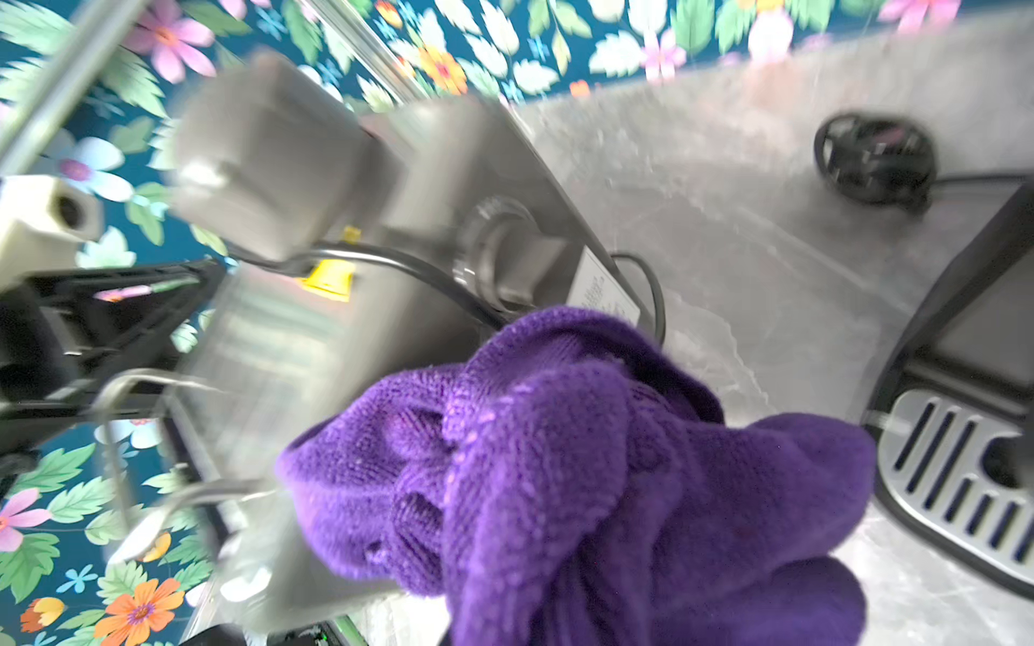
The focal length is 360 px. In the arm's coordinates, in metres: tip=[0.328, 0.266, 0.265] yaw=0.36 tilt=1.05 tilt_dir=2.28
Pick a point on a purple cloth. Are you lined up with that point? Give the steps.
Purple cloth: pixel (568, 494)
Going straight down, the gripper lands at: (701, 524)
Gap right in the image ~ 0.026 m (measured in the arm's xy plane; from this camera angle, the point appears left of the landing spot)
Gap up in the image ~ 0.003 m
Image right, in the arm's axes = (cos(yaw), sin(yaw)) = (cos(0.36), sin(0.36)) = (0.936, 0.352)
Image up, in the arm's axes = (-sin(yaw), cos(yaw)) = (-0.352, 0.936)
Move = gap right * image right + gap up * image up = 0.026 * (0.936, 0.352) + 0.003 * (-0.352, 0.936) = (0.023, 0.012) m
Goal = tip + move = (0.328, 0.266) + (0.023, 0.012) = (0.351, 0.278) m
Length of the move = sqrt(0.023**2 + 0.012**2) = 0.026 m
Lined up (within 0.02 m)? 0.026 >= 0.02, so no
